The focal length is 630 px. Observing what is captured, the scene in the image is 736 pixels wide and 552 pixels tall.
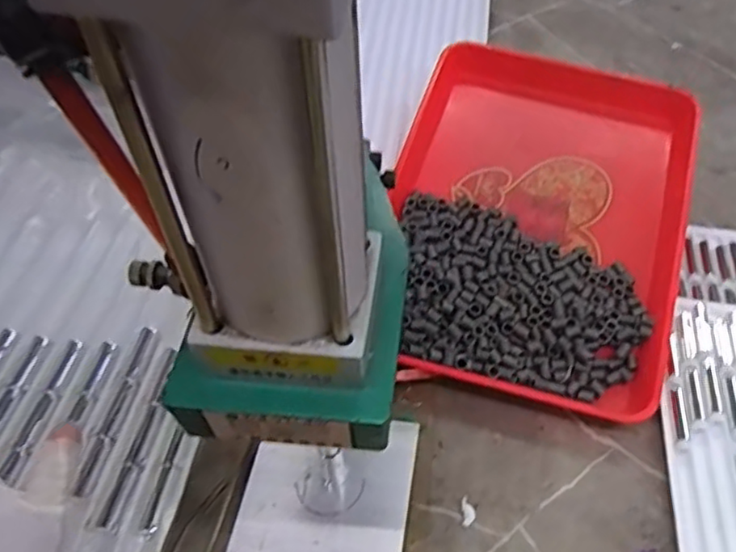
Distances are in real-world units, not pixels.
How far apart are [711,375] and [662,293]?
0.087 metres

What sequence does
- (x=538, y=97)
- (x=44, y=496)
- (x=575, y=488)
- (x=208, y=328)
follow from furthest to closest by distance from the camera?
(x=538, y=97) → (x=575, y=488) → (x=44, y=496) → (x=208, y=328)

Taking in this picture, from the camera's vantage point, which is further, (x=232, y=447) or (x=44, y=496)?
(x=232, y=447)

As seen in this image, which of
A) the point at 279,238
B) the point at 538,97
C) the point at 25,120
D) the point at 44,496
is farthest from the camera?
the point at 538,97

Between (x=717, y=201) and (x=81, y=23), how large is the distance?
75.8cm

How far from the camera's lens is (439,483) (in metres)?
0.514

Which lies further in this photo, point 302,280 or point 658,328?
point 658,328

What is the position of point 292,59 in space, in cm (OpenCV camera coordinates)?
(-1.8, -5.5, 16.9)

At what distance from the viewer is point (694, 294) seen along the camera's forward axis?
0.612 m

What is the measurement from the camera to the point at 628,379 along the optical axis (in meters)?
0.550

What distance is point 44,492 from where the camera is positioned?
355 millimetres

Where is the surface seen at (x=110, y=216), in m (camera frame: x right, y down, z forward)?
(-0.243, -0.055, 0.644)

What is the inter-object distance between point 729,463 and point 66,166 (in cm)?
66.6

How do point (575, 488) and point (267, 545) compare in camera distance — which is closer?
point (267, 545)

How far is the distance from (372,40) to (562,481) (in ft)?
1.957

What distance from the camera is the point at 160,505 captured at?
1.524 feet

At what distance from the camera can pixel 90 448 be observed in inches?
19.54

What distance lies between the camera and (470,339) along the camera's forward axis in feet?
1.875

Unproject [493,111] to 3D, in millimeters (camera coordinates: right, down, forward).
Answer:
(146, -187, 717)

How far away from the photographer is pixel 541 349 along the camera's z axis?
570 millimetres

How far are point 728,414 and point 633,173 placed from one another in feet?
0.952

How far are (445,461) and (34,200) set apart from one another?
1.535 ft

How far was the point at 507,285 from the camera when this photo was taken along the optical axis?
0.605 m
